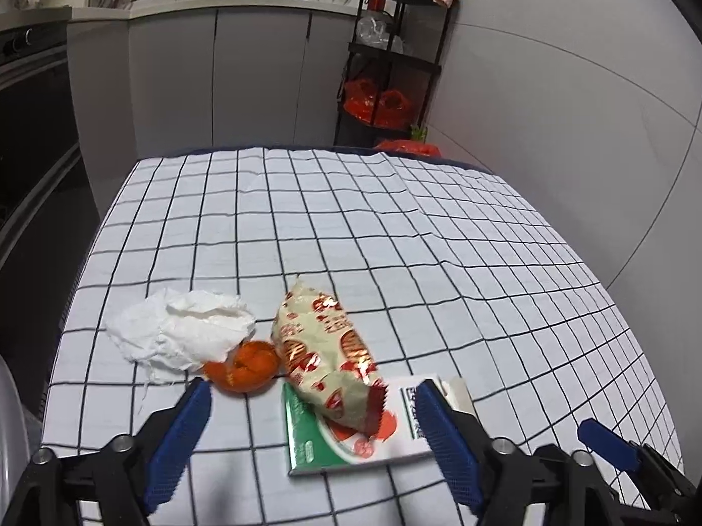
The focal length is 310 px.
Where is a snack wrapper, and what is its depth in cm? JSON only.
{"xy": [331, 368], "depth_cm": 15.7}
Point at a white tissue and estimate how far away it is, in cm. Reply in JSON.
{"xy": [171, 332], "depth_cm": 18.8}
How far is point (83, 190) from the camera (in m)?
0.666
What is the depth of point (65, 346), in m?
0.182
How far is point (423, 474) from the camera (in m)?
0.165
